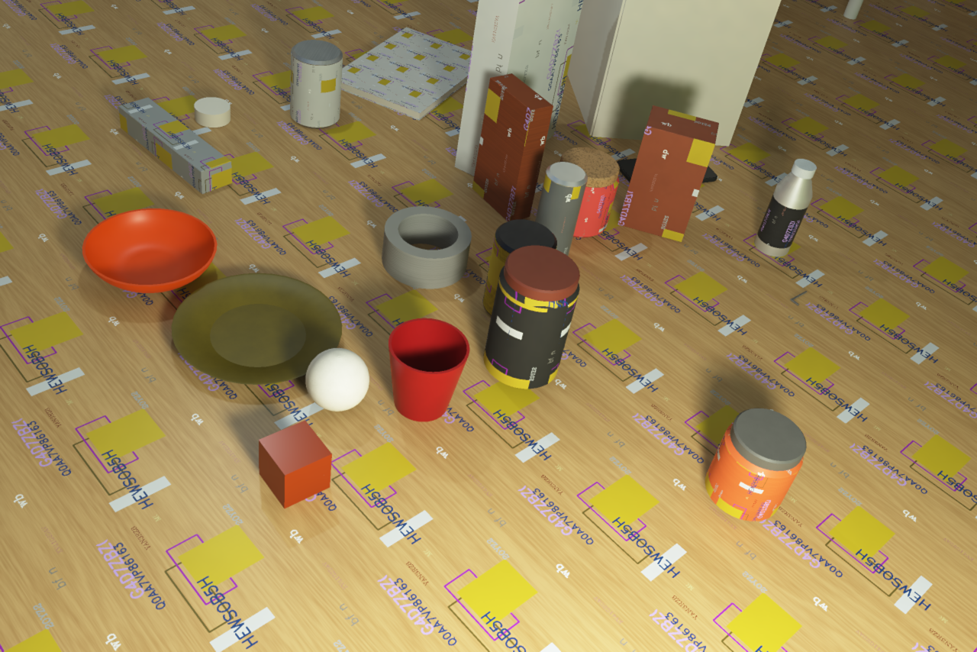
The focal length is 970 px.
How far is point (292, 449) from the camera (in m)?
0.923
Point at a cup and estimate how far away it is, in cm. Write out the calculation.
Location: (426, 355)
Edge pixels: (428, 318), (428, 421)
Apparent span = 421 - 318 = 103 px
Real span: about 10.9 cm
Distance = focal length * real span / apparent span = 970 * 10.9 / 103 = 102.7 cm
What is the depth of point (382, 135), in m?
1.465
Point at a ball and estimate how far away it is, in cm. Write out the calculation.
Location: (337, 379)
Edge pixels: (305, 379), (369, 379)
Apparent span = 369 - 305 = 64 px
Real span: about 6.5 cm
Distance = focal length * real span / apparent span = 970 * 6.5 / 64 = 98.5 cm
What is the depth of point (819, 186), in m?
1.544
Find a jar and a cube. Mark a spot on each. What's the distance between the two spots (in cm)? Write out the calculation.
Jar: at (756, 464), depth: about 95.2 cm
Cube: at (295, 463), depth: about 91.1 cm
Offset across the image: about 44.4 cm
Depth offset = 95.2 - 91.1 = 4.1 cm
Distance = sqrt(offset across the image^2 + depth offset^2) = sqrt(44.4^2 + 4.1^2) = 44.6 cm
